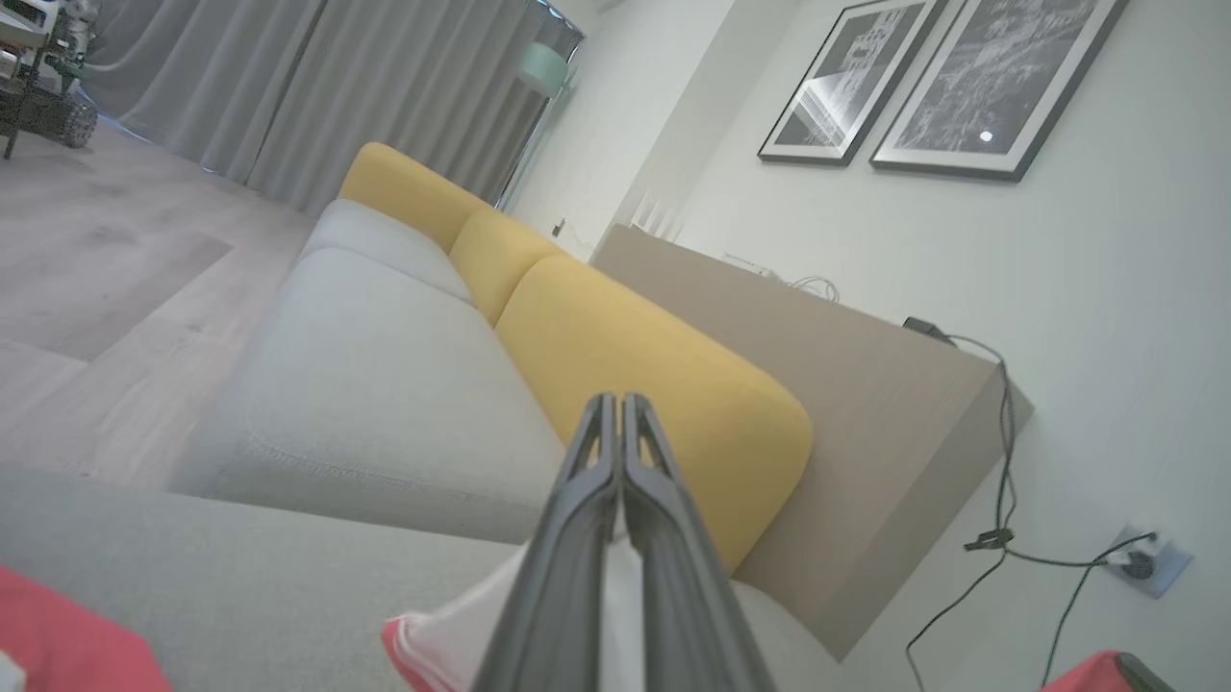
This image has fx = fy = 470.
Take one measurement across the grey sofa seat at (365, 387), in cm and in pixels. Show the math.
Physical size ≈ 52.8 cm
Edges: (237, 367), (544, 415)
Size in the image = sqrt((544 - 237)^2 + (415 - 367)^2) = 311 px
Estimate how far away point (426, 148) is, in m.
3.051
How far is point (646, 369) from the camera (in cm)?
91.5
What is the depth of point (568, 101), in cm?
296.7
